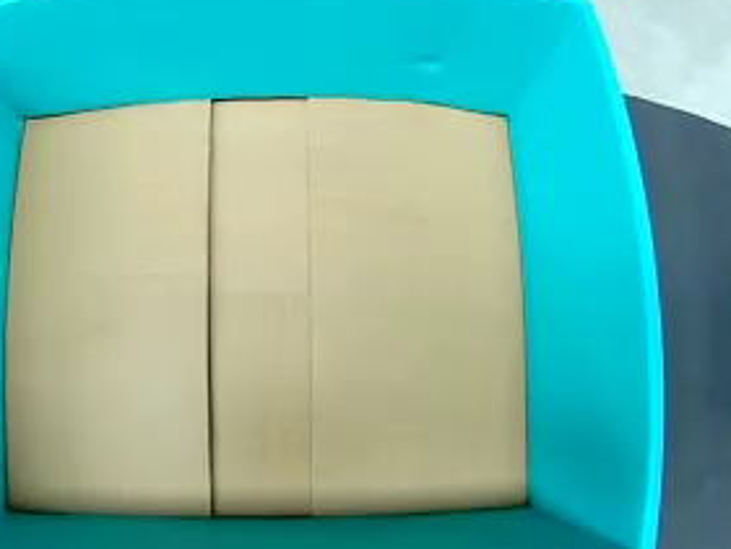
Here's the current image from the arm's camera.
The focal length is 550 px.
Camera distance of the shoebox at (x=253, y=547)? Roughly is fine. Estimated at 24 cm.
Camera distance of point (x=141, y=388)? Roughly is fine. Estimated at 32 cm.
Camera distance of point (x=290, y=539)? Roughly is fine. Estimated at 26 cm.
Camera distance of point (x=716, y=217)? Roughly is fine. Estimated at 42 cm.
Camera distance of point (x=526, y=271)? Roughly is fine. Estimated at 37 cm.
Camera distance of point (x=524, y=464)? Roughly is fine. Estimated at 34 cm.
